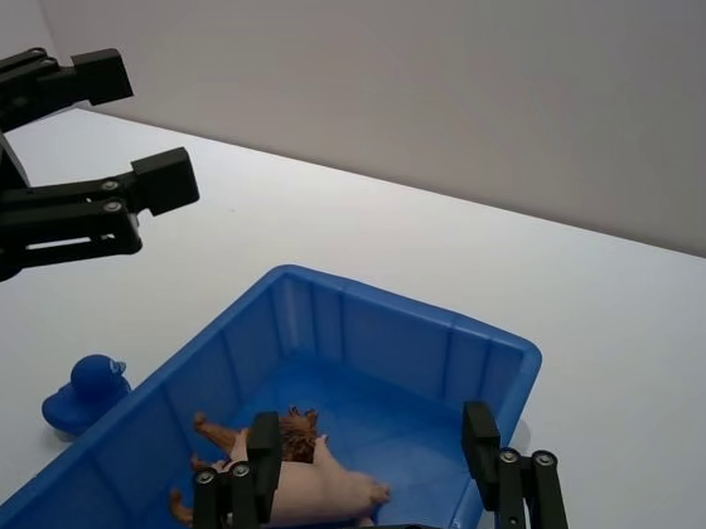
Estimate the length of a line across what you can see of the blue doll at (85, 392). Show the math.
True span: about 5.5 cm
Endpoints: (51, 424), (120, 362)
Span in pixels = sqrt((120 - 51)^2 + (424 - 362)^2) = 93 px
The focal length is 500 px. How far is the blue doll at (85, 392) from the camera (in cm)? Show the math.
Distance = focal length * true span / span in pixels = 500 * 5.5 / 93 = 29.6 cm
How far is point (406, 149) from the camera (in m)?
0.536
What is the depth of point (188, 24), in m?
0.575
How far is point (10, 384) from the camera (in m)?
0.357
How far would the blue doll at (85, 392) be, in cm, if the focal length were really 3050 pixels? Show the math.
Distance = focal length * true span / span in pixels = 3050 * 5.5 / 93 = 180.4 cm
